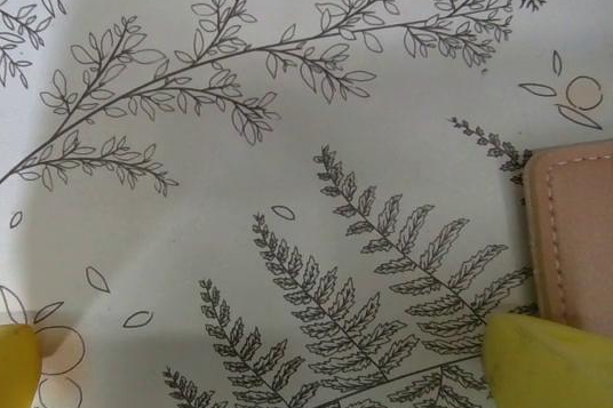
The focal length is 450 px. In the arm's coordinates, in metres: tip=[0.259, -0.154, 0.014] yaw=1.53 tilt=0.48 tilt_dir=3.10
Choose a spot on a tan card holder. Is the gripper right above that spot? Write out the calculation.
Tan card holder: at (568, 181)
Where the gripper would land: (259, 339)
Offset right in the picture ≈ 0.063 m
Offset up in the picture ≈ 0.033 m
Picture right, in the arm's axes = (cos(yaw), sin(yaw)) = (cos(1.53), sin(1.53)) = (0.041, 0.999)
Picture up, in the arm's axes = (-sin(yaw), cos(yaw)) = (-0.999, 0.041)
Move = offset right * picture right + offset up * picture up = 0.063 * (0.041, 0.999) + 0.033 * (-0.999, 0.041) = (-0.030, 0.064) m
Goal = tip + move = (0.259, -0.154) + (-0.030, 0.064) = (0.229, -0.090) m
Distance to move = sqrt((-0.030)^2 + 0.064^2) = 0.071 m
Lined up (within 0.02 m)? 0.071 >= 0.02, so no
